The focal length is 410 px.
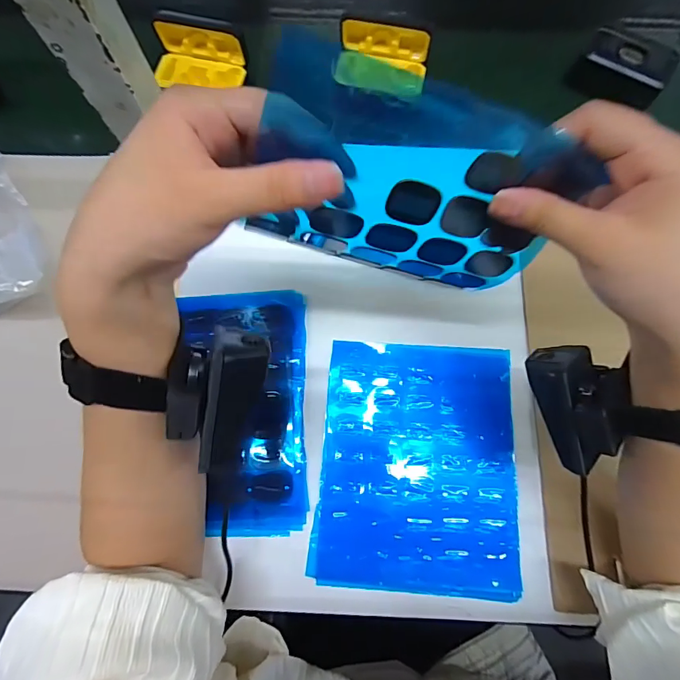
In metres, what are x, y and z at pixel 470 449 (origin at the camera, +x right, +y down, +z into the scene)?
(0.104, 0.087, 0.327)

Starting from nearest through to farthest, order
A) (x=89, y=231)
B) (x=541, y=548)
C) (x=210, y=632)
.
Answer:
(x=89, y=231)
(x=210, y=632)
(x=541, y=548)

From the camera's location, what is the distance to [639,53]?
1.223ft

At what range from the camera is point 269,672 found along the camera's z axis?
0.813 ft

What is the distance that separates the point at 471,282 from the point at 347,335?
0.504 feet

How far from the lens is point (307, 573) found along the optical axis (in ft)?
1.005

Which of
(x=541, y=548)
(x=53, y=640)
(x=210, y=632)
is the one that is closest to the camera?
(x=53, y=640)

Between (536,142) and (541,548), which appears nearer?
(536,142)

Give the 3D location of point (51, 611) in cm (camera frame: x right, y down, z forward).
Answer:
(-13.9, 13.1, 20.3)

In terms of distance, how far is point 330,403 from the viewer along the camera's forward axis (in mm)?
335

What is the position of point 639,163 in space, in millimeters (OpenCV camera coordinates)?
(113, -67, 151)

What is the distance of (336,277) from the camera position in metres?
0.360

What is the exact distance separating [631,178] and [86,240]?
0.689 ft

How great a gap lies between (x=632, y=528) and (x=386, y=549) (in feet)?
0.536

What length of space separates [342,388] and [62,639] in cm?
21.8

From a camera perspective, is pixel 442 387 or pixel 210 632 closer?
pixel 210 632

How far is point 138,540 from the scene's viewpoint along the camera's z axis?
9.34 inches

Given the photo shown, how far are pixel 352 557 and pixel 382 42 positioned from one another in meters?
0.452

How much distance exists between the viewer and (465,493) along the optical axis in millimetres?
320

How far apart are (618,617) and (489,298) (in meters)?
0.223

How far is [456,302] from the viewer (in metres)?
0.348

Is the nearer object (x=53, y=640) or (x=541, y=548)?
(x=53, y=640)

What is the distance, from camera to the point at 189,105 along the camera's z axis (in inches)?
5.89
